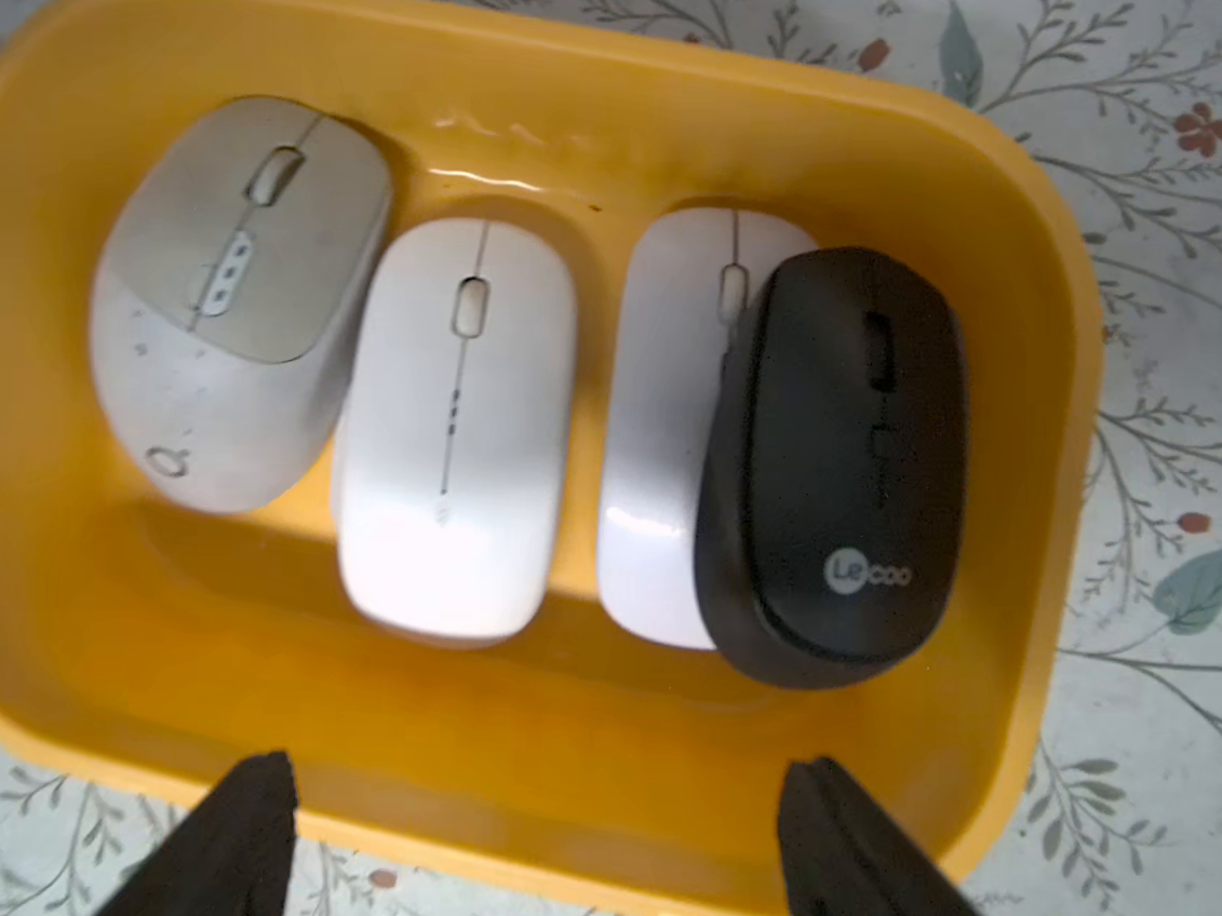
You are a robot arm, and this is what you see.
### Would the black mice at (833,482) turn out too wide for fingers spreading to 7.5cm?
no

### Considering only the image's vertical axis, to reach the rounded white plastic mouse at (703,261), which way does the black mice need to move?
up

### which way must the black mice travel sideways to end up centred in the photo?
left

